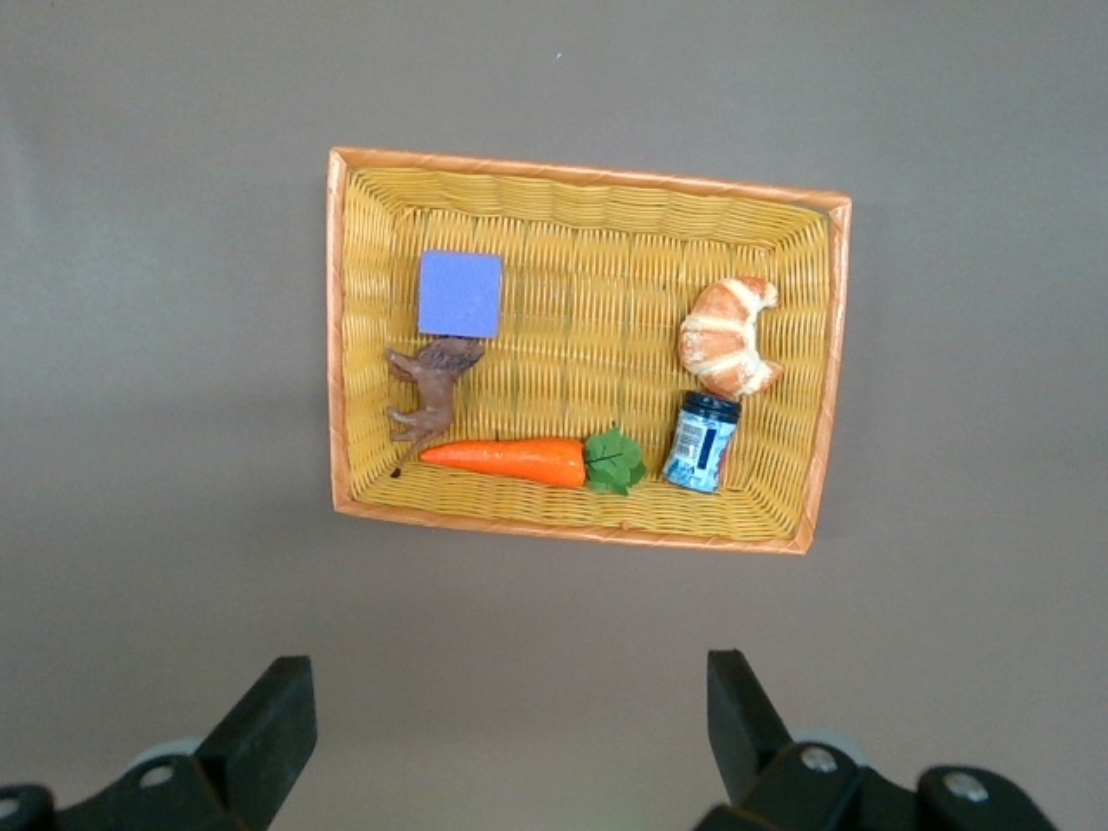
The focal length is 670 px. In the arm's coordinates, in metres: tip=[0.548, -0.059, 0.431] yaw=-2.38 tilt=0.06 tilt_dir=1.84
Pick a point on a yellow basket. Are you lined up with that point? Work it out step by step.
Yellow basket: at (610, 251)
Spot straight below the gripper: (553, 405)
Error right in the picture ≈ 0.049 m
Error up in the picture ≈ 0.131 m
Picture right, in the arm's axes = (cos(yaw), sin(yaw)) = (cos(-2.38), sin(-2.38)) = (-0.724, -0.690)
Picture up, in the arm's axes = (-sin(yaw), cos(yaw)) = (0.690, -0.724)
Move = error right · picture right + error up · picture up = 0.049 · (-0.724, -0.690) + 0.131 · (0.690, -0.724) = (0.055, -0.129) m
Goal = tip + move = (0.548, -0.059) + (0.055, -0.129) = (0.603, -0.188) m
Length of the move = √(0.055² + (-0.129)²) = 0.140 m
Lined up (within 0.02 m)? 0.140 ≥ 0.02, so no
